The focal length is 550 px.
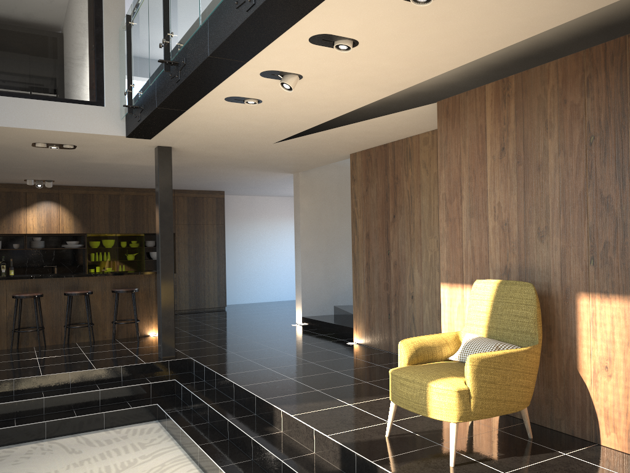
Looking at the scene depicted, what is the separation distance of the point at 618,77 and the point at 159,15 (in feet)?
11.7

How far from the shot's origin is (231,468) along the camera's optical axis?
4298mm

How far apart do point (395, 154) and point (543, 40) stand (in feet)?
8.70

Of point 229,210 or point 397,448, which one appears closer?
point 397,448

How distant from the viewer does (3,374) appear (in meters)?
6.20

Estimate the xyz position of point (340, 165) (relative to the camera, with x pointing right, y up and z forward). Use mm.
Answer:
(461, 1418, 9849)

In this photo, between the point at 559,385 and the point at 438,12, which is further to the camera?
the point at 559,385

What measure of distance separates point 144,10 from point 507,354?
4343 millimetres

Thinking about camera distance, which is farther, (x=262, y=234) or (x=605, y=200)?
(x=262, y=234)

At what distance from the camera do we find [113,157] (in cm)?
769

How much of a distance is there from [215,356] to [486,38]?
504 centimetres

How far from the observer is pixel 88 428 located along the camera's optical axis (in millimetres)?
5805

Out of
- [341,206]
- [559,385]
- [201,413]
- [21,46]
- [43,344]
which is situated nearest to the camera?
[559,385]

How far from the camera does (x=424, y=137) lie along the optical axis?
640cm

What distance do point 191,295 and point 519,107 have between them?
30.2 feet

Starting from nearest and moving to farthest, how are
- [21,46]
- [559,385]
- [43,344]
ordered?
1. [559,385]
2. [43,344]
3. [21,46]

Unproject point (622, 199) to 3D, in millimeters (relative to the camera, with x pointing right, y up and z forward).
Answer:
(1990, 285, 3526)

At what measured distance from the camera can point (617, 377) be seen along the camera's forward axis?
357 centimetres

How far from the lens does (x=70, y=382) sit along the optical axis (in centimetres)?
623

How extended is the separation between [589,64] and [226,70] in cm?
254

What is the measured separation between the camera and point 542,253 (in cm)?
406

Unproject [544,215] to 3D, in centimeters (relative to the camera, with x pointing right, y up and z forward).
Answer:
(170, 21, 405)

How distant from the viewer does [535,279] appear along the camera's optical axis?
13.5 feet
